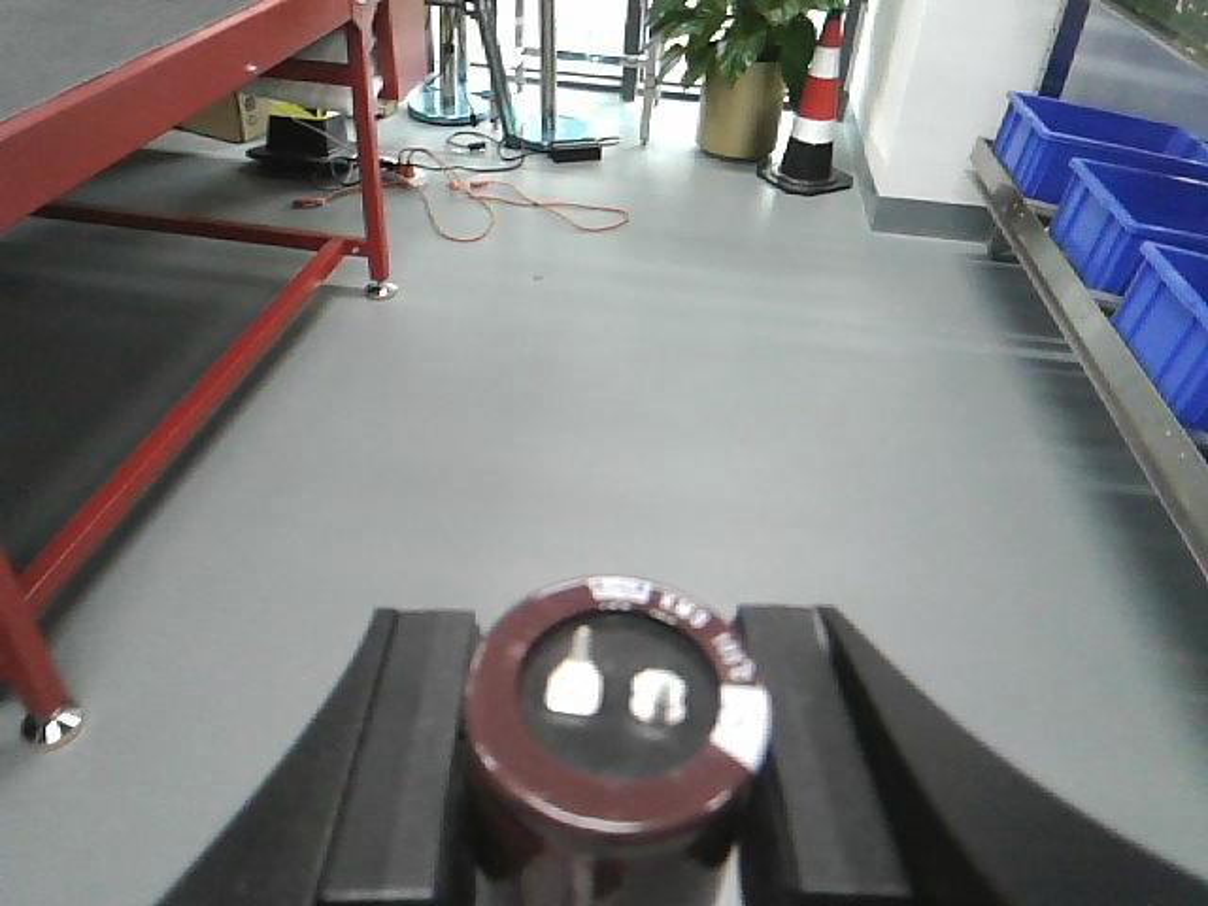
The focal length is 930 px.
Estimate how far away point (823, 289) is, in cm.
243.8
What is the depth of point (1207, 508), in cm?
130.8
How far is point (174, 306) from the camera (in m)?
2.218
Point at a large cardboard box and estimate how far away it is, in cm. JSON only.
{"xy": [236, 117], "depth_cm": 294.0}
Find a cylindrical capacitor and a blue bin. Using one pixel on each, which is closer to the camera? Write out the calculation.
Cylindrical capacitor: at (618, 716), depth: about 9.7 cm
Blue bin: at (1159, 319), depth: about 151.7 cm
Depths: 9.7 < 151.7
Closer: cylindrical capacitor
